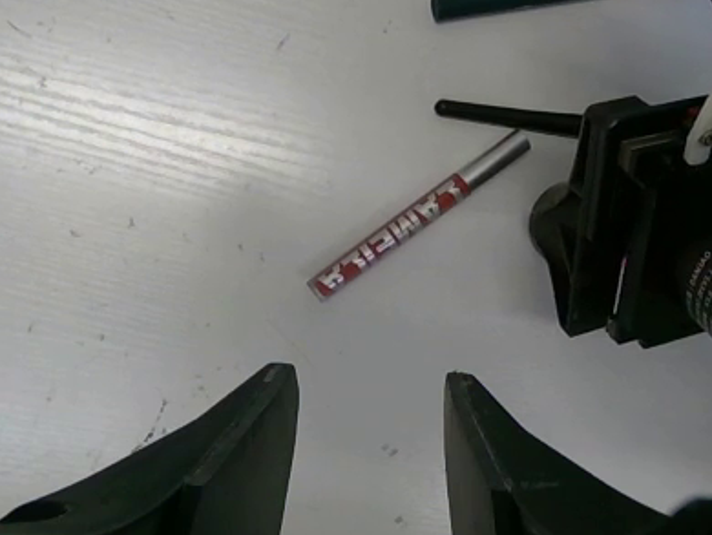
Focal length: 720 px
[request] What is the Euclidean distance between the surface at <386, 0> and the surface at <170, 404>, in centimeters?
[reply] roughly 22 cm
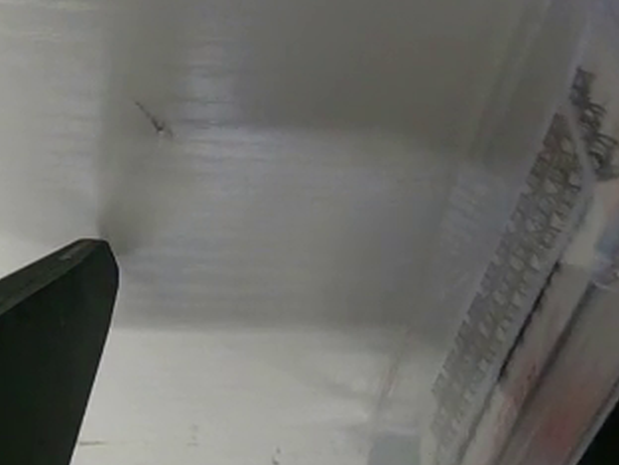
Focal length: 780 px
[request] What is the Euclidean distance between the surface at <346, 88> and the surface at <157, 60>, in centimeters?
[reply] roughly 3 cm
